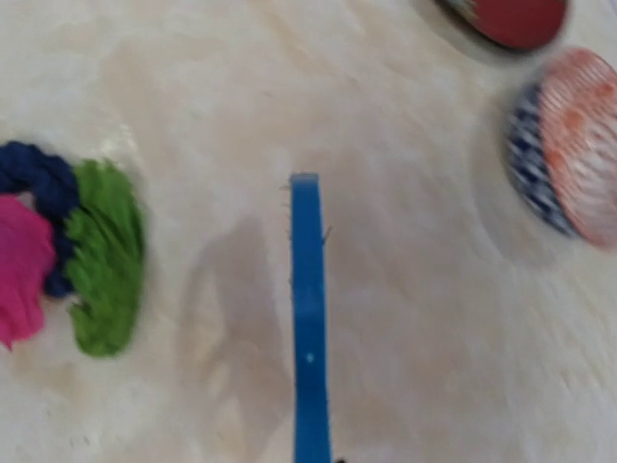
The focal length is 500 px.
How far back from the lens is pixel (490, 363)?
11.5 in.
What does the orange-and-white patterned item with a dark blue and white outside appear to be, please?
A bowl
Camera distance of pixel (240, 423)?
8.6 in.
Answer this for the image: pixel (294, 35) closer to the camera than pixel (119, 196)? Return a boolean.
False
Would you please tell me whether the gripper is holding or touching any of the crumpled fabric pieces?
No, none of them
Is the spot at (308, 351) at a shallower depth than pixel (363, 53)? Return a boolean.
True
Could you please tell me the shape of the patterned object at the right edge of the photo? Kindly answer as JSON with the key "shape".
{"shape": "round"}
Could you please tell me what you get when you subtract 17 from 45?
28
